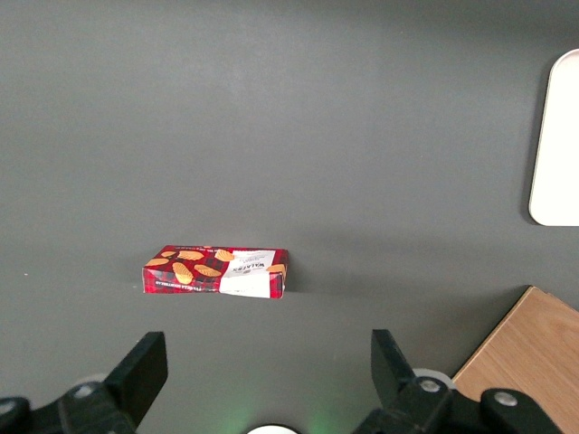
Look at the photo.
Operator: Distance of the point at [539, 250] relative to the point at [550, 325]? I need it in centimetres. Round it.
Robot: 13
Operator: quick q: the point at [539, 250] under 100 cm from the cam?
Robot: yes
Operator: What's the straight distance from the point at [277, 192] over to the point at [276, 23]? I need it in centimetres. Round it.
Robot: 26
Operator: Distance of the point at [276, 23] from the lens? I need it in centimetres. Round it.
Robot: 53
Operator: distance from camera to the point at [550, 325]? I need it in centimetres. Round it.
Robot: 53
Operator: Tell me the distance between the camera and the point at [454, 49]. I need it in centimetres. Round it.
Robot: 52
Operator: Taking 30 cm as the threshold, is the point at [277, 192] beyond it from the camera?
Robot: yes
Operator: depth from camera for the point at [306, 168]
I need it in centimetres. Round it.
Robot: 58
